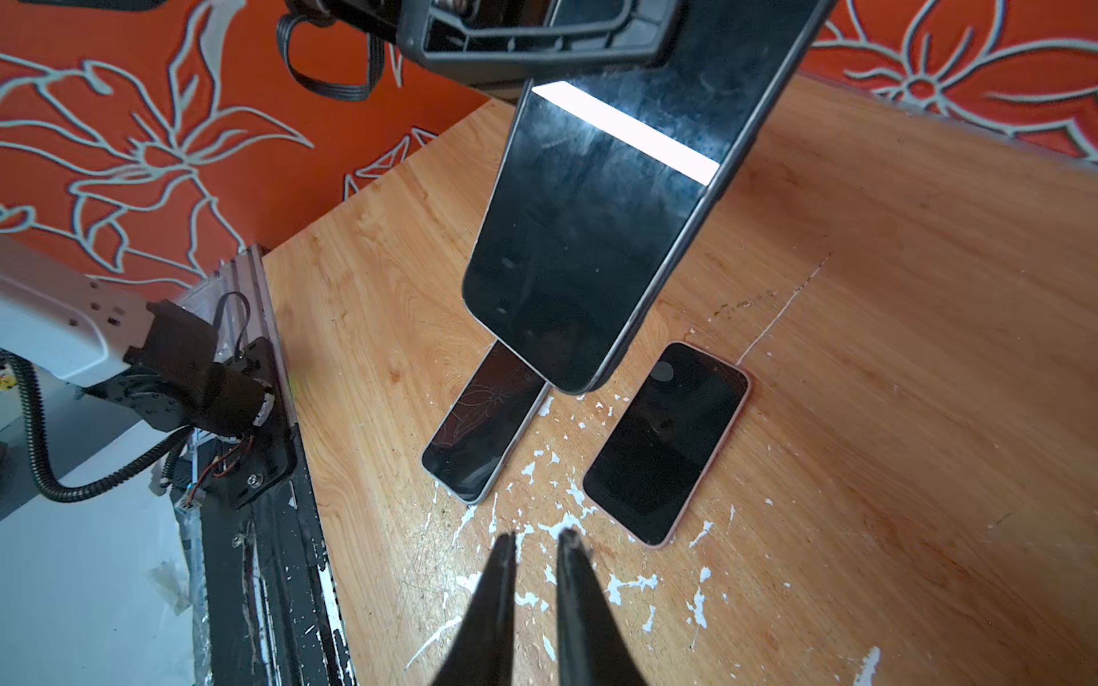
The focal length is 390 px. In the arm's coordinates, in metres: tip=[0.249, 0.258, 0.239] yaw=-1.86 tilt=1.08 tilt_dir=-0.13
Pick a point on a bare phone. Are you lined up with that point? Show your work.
Bare phone: at (657, 453)
Spot straight below the gripper: (623, 586)
Error right in the image ≈ 0.038 m
Error up in the image ≈ 0.081 m
Image right, in the arm's axes = (cos(yaw), sin(yaw)) = (cos(-1.86), sin(-1.86)) = (-0.285, -0.958)
Image up, in the arm's axes = (-sin(yaw), cos(yaw)) = (0.958, -0.285)
Move = error right × image right + error up × image up = 0.038 × (-0.285, -0.958) + 0.081 × (0.958, -0.285) = (0.067, -0.059) m
Target = tip + move = (0.249, 0.258) + (0.067, -0.059) = (0.316, 0.199) m
Length of the move = √(0.067² + (-0.059)²) = 0.089 m
Lined up (within 0.02 m)? 0.089 ≥ 0.02, so no
